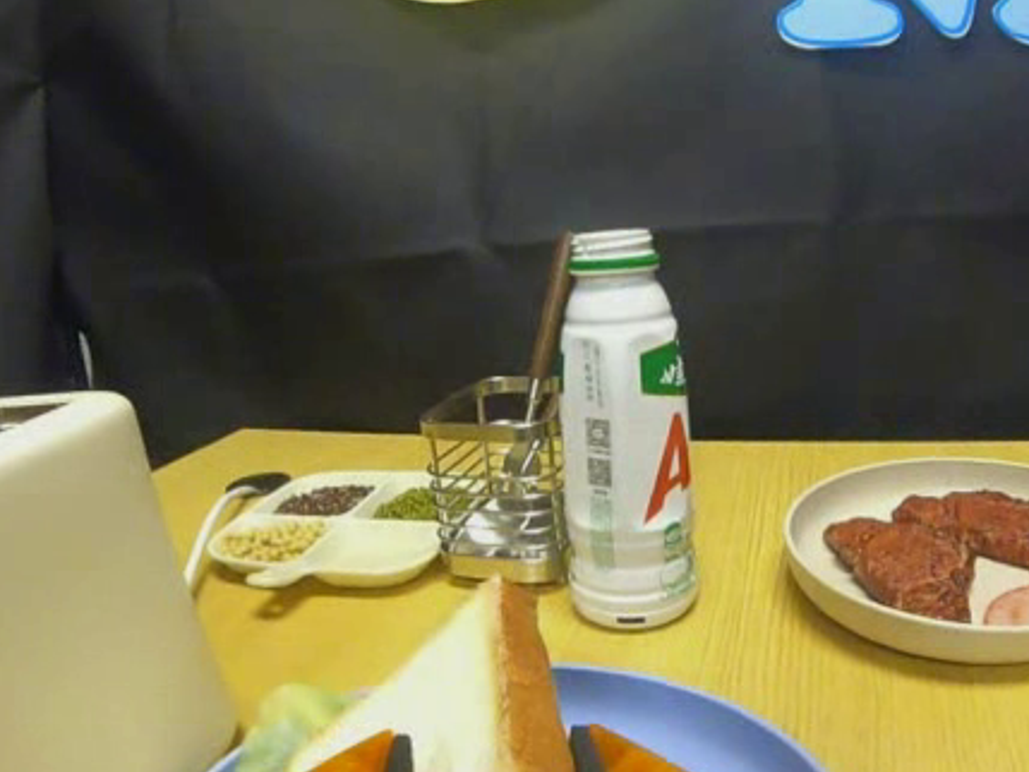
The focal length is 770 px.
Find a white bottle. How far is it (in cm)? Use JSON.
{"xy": [620, 322], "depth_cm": 32.6}
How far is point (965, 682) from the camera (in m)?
0.260
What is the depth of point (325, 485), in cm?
56.3
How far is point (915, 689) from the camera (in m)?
0.266
